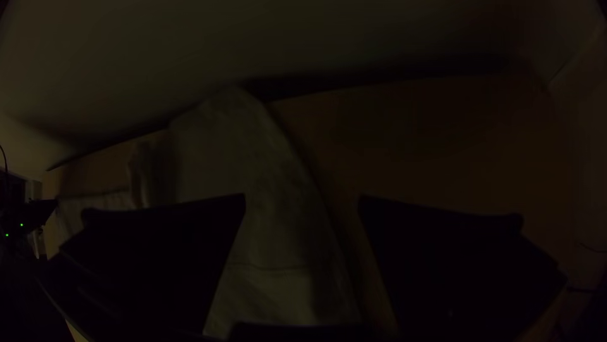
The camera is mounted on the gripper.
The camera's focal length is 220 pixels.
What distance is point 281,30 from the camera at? 14.5 centimeters from the camera.
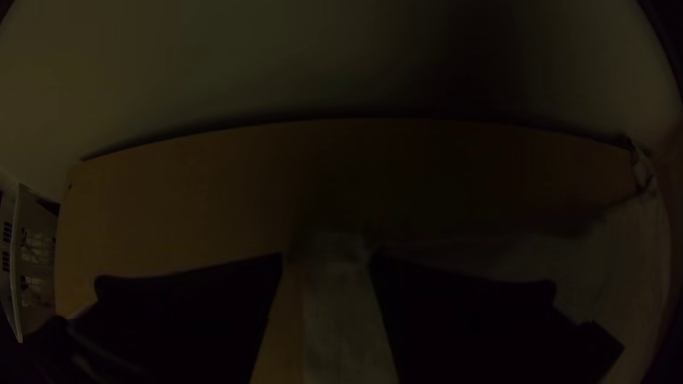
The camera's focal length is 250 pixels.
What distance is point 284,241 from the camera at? 12.3 centimeters from the camera.
